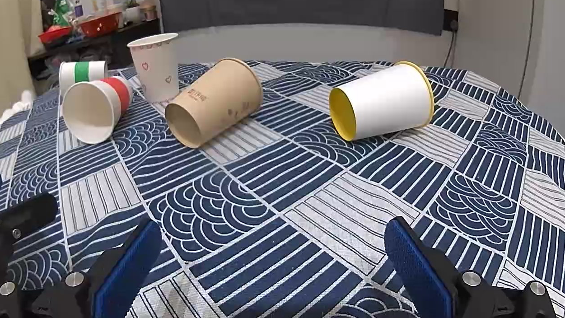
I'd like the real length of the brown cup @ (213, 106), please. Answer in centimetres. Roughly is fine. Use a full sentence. A ruler laid along the brown cup @ (213, 106) would read about 10 cm.
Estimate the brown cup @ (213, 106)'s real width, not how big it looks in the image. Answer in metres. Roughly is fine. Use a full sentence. In reality, the brown cup @ (213, 106) is 0.06 m wide.
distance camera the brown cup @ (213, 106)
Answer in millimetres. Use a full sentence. Seen from the camera, the brown cup @ (213, 106) lies at a depth of 247 mm.
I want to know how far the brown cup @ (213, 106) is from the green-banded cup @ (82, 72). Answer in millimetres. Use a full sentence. In the real scene, the brown cup @ (213, 106) and the green-banded cup @ (82, 72) are separated by 339 mm, point to point.
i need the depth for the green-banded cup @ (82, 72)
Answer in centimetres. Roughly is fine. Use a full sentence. The distance between the lens and the green-banded cup @ (82, 72) is 41 cm.
